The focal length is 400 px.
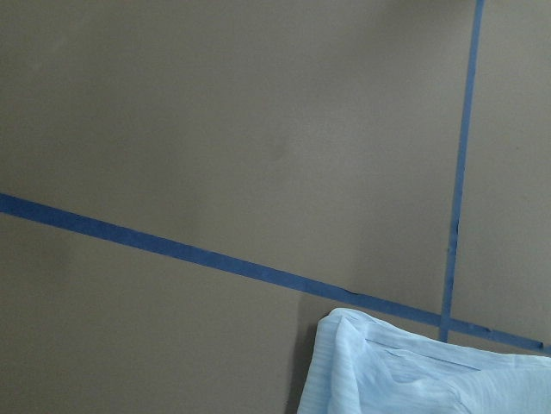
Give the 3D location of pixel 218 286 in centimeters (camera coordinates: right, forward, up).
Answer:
(-3.7, 25.5, -4.9)

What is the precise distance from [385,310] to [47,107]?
0.874ft

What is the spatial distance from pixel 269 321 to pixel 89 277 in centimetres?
11.5

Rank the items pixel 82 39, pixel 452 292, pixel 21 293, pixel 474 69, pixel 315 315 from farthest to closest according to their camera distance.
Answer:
pixel 474 69, pixel 452 292, pixel 315 315, pixel 82 39, pixel 21 293

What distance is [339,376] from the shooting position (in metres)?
0.260

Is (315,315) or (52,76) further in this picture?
(315,315)

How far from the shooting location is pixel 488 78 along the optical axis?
39.4 centimetres

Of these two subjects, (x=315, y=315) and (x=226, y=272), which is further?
(x=315, y=315)

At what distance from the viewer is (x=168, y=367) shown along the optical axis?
0.237 metres

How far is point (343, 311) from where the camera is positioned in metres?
0.286

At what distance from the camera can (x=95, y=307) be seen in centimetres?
22.5

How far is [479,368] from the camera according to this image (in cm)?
33.6

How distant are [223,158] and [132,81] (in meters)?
0.073

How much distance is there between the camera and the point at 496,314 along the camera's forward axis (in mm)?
355

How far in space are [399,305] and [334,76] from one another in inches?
7.38

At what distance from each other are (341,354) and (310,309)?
0.036 metres

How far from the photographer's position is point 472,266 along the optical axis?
0.351 metres

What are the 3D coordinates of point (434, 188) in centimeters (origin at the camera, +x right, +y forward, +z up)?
(13.5, 34.3, 1.8)

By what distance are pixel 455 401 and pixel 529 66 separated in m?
0.350

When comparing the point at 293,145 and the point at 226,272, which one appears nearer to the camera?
the point at 226,272

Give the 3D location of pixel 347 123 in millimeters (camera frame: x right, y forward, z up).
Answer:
(56, 314, 67)

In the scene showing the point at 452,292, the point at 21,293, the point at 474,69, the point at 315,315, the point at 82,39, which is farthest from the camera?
the point at 474,69

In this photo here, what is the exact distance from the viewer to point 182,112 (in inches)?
10.28
